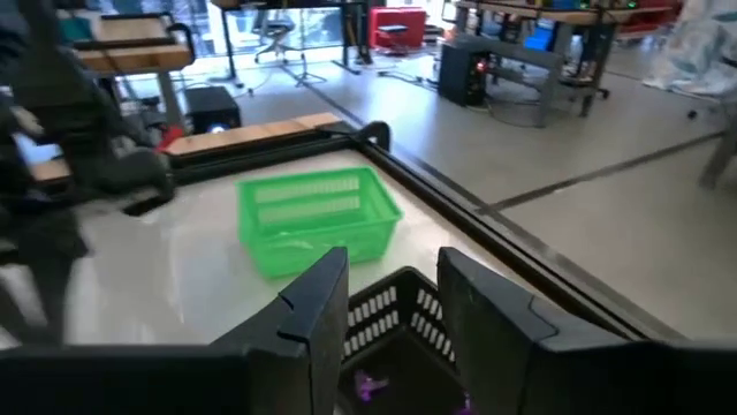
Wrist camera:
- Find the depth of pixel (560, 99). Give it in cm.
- Approximately 344.5 centimeters.
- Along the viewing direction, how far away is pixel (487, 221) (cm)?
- Roughly 42.9 centimeters from the viewpoint.
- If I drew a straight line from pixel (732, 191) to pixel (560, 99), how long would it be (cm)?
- I'd say 158.2 centimeters.
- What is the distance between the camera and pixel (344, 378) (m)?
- Maybe 0.273 meters.
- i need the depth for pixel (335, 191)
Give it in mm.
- About 441 millimeters.
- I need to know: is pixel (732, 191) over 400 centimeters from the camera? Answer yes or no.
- no
